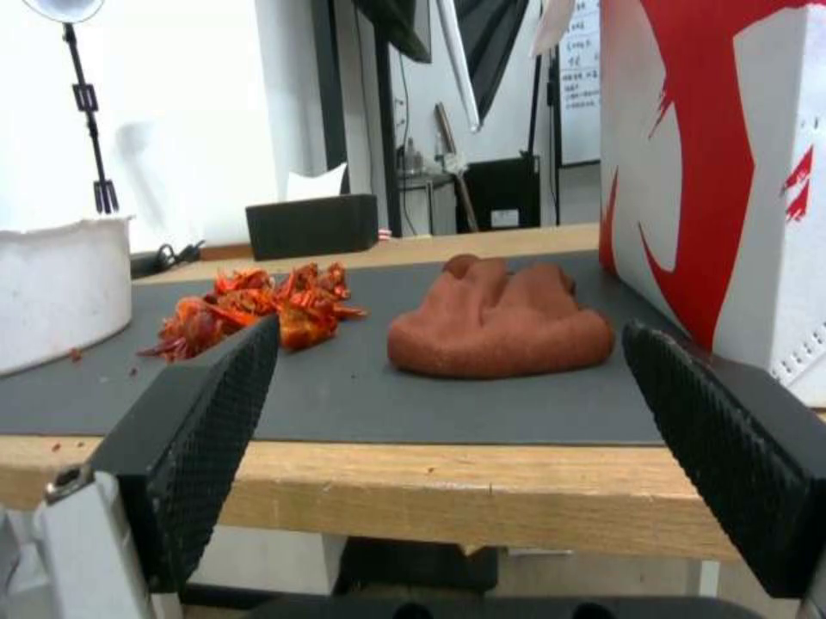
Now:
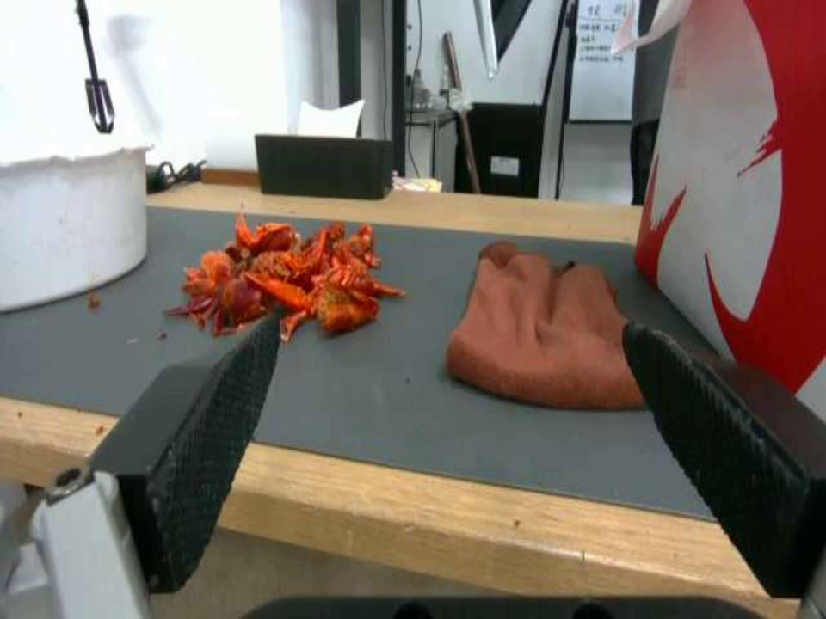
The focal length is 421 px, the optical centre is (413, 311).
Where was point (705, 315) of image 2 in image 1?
[647, 281]
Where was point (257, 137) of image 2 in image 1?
[248, 209]
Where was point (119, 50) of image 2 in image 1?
[125, 155]
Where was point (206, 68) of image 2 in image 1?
[201, 157]
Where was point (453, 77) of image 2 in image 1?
[447, 143]
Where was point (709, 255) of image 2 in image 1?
[641, 224]
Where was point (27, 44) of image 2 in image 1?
[47, 163]
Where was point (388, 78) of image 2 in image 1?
[378, 149]
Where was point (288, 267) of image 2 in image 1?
[255, 301]
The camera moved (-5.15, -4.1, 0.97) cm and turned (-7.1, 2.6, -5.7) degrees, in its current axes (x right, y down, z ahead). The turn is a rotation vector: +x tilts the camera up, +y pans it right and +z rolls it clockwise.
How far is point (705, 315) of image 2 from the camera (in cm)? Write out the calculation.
Same point in image 1: (647, 281)
Lens distortion: small
With the camera's turn undone = (647, 281) rotated by (7.1, -2.6, 5.7) degrees = (630, 252)
Disparity in x = 630 - 705 = -75 px
Pixels from centre = 630 - 413 = 217 px
Depth = (focal length * move right - pixels from centre * move ahead) / disparity = (421 * (-5.15) - 217 * 0.97) / (-75) = (-2168.15 - 210.49) / (-75) = -2378.64 / (-75) = 31.7 cm
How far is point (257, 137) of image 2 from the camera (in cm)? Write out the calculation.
Same point in image 1: (248, 209)
Lens distortion: small, but non-square pixels can throw off triangulation
Depth by eye ≈ 74.5 cm
